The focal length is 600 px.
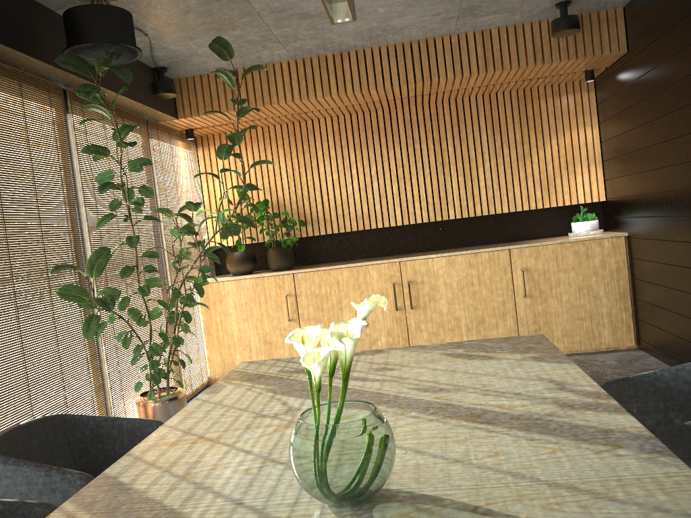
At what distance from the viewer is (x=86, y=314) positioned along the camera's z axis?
4.74 metres

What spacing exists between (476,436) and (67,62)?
11.6 feet

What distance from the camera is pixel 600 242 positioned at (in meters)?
6.50

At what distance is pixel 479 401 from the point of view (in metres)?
2.36

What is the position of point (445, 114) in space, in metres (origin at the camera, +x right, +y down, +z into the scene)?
(1.21, -1.73, 7.20)

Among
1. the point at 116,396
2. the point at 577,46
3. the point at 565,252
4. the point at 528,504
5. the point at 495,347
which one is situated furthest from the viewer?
the point at 565,252

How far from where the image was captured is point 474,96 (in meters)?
7.15

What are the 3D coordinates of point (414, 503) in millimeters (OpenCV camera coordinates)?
(181, 642, 1570)

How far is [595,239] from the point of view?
651cm

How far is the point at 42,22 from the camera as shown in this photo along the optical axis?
4.18 m

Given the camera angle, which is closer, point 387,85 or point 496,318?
point 387,85

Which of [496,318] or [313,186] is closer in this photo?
[496,318]

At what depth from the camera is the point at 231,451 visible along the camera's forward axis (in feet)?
6.99

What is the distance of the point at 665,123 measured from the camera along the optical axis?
5.20 m

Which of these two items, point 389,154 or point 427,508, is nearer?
point 427,508

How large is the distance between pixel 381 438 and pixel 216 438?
3.16 feet

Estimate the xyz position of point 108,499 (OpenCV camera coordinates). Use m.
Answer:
(-0.73, 0.74, 1.84)

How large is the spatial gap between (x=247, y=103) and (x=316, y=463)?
5370 mm

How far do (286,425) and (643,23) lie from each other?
5070 millimetres

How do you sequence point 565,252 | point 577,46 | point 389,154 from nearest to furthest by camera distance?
point 577,46, point 565,252, point 389,154

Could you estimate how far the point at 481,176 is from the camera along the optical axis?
7199 mm

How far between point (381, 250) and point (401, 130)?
1509mm

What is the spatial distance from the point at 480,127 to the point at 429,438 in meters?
5.74
